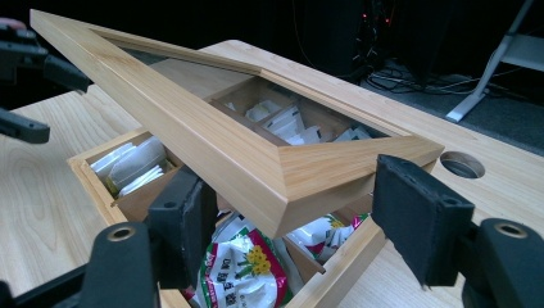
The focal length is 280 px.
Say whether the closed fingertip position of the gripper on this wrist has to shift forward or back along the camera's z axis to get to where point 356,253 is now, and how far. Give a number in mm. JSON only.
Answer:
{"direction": "forward", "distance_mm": 62}

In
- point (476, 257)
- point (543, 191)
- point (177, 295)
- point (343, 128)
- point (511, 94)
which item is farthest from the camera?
point (511, 94)

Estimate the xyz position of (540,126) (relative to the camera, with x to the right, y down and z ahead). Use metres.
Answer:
(1.470, -0.150, 1.514)

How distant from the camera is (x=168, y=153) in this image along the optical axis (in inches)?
10.87

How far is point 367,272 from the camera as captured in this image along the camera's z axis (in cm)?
24.0

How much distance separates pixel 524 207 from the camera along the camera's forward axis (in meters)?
0.292

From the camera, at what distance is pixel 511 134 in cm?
146.6

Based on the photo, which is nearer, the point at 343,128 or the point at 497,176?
the point at 343,128

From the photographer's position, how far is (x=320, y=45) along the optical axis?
62.99 inches

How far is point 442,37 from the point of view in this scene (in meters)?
1.405

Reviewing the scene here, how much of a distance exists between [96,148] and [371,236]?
0.242 meters

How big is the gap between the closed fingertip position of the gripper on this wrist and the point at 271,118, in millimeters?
183

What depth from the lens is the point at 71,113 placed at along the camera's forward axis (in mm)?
428

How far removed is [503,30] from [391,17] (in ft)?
2.037

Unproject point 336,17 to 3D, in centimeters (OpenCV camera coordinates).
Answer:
(34.7, -72.6, 147.6)

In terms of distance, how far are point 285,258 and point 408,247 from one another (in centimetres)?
11.9

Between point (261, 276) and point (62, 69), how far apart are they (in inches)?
11.06

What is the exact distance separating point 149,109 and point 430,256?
98mm

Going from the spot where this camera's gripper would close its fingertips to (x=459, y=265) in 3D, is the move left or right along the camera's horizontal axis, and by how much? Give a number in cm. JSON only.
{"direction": "right", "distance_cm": 3.7}

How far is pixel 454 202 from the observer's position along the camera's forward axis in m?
0.067

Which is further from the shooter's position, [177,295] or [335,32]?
[335,32]

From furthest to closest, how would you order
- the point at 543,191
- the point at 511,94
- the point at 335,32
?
the point at 511,94 > the point at 335,32 > the point at 543,191

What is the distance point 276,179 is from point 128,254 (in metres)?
0.039

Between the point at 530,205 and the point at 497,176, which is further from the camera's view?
the point at 497,176

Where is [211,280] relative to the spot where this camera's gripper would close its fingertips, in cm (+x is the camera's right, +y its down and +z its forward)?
(-4.5, 6.8, 5.2)

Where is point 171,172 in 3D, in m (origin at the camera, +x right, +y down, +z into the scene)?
(-0.082, 0.015, 0.228)

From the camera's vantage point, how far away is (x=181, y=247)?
0.221 feet
